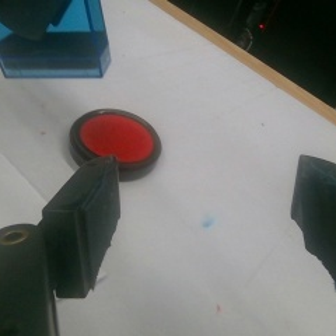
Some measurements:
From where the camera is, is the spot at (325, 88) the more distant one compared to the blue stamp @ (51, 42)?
Yes.
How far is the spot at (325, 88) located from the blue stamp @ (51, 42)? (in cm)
166.1
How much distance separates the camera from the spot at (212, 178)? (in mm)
248
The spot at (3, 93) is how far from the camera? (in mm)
251
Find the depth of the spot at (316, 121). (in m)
0.372
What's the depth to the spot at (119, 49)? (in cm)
35.8
